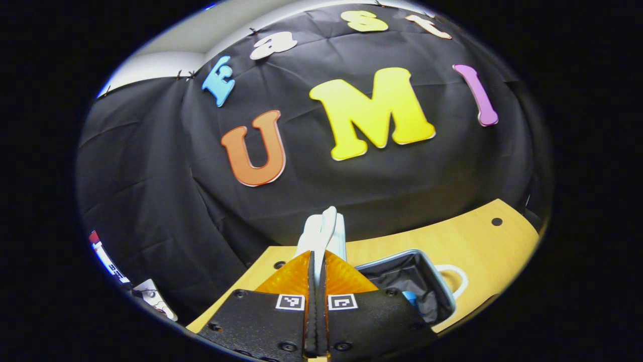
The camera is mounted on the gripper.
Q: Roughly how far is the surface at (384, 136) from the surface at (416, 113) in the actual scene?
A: Straight line: 13.4 cm.
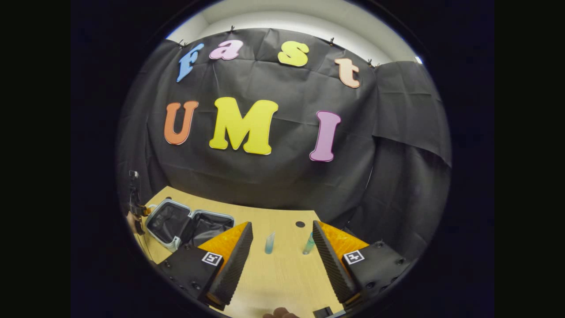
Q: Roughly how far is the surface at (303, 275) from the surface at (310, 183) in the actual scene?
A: Straight line: 60.2 cm.
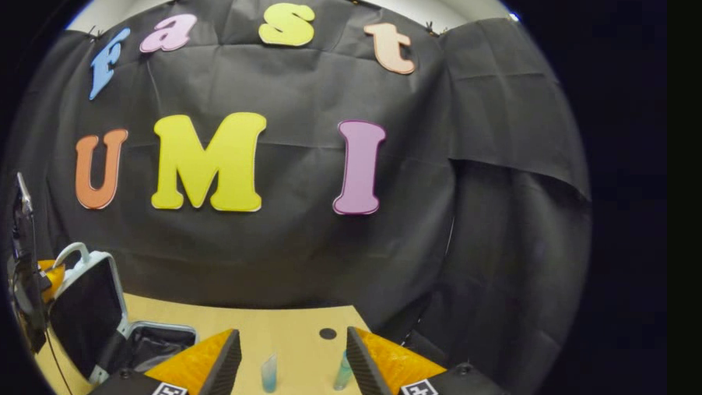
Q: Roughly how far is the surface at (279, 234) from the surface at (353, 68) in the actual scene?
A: Straight line: 68.9 cm.
